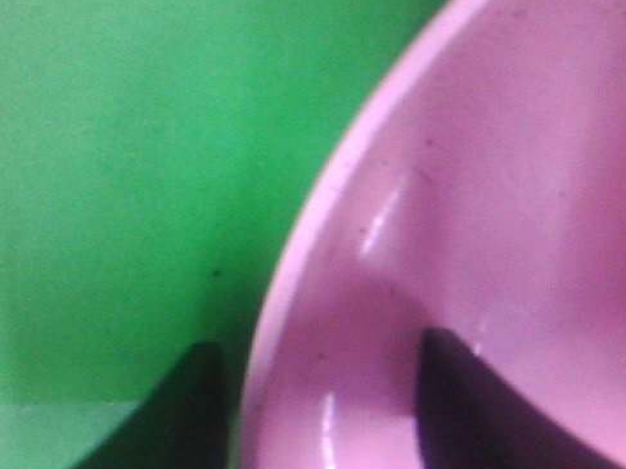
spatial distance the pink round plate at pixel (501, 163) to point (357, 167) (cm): 2.4
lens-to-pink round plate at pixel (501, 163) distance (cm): 10.7
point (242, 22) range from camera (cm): 10.2
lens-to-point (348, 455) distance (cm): 11.7
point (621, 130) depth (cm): 11.1
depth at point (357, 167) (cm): 10.5
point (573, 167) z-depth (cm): 10.9
